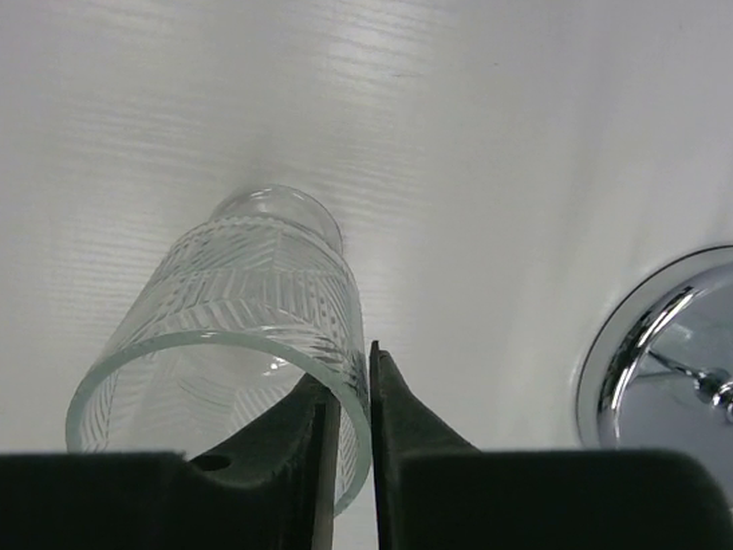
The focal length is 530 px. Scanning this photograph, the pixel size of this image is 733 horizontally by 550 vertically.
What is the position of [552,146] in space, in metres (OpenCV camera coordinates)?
(0.080, -0.055, 0.226)

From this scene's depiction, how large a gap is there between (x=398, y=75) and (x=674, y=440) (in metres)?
0.221

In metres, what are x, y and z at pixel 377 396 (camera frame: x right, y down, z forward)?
(0.002, 0.025, 0.106)

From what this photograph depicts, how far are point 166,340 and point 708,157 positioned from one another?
0.248 m

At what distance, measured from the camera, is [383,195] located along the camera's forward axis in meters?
0.222

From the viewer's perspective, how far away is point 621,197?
0.237 metres

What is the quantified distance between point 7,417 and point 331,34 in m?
0.209

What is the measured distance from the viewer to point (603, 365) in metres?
0.251

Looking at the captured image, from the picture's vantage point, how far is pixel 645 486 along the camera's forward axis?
0.031 m

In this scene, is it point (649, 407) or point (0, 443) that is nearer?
point (0, 443)

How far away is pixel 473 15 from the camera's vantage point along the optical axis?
0.680ft

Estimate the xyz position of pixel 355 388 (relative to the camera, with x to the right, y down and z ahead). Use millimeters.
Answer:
(-2, 24, 112)

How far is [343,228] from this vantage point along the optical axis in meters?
0.223

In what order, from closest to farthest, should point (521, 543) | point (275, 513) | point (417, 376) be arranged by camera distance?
point (521, 543) < point (275, 513) < point (417, 376)

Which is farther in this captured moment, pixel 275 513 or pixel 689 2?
pixel 689 2

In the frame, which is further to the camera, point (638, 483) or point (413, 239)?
point (413, 239)

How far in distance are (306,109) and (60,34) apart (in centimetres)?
8.9

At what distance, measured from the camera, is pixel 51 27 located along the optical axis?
18.9 centimetres

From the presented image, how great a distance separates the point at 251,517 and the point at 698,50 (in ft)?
0.856

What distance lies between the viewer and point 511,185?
0.228 meters

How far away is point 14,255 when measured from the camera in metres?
0.207

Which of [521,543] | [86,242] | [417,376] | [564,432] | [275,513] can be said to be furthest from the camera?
[564,432]

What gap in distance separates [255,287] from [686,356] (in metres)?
0.222
